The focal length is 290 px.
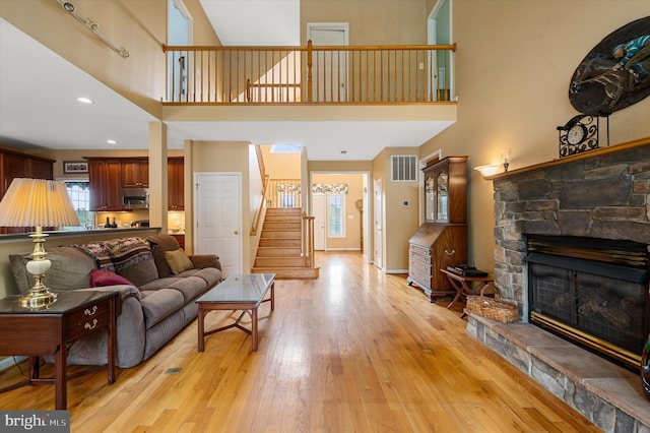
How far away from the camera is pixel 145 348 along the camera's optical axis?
2.44 meters

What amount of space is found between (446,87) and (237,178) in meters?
4.18

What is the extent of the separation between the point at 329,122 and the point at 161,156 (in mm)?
2606

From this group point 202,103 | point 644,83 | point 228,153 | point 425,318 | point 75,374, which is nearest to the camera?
point 644,83

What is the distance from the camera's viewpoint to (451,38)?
180 inches

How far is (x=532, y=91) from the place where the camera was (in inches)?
111

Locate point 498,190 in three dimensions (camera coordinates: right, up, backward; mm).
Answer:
(1816, 272, -3023)

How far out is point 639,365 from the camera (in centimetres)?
179

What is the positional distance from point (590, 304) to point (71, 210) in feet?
12.6

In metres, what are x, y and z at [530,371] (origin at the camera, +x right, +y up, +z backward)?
(1.56, -1.17, -2.18)

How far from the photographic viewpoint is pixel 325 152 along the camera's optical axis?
21.7ft

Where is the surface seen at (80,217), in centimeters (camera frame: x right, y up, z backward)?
(-551, -1, -651)

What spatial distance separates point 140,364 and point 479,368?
2799 millimetres

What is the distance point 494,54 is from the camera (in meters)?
3.45

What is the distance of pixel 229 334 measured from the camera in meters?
3.03

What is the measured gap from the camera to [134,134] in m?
5.04

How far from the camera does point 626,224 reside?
1.80 meters

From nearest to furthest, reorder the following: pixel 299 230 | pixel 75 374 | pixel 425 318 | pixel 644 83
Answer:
pixel 644 83 < pixel 75 374 < pixel 425 318 < pixel 299 230

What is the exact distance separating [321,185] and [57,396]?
8890 mm

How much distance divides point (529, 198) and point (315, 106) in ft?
10.1

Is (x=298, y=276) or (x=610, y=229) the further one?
(x=298, y=276)

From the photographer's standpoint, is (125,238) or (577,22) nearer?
(577,22)
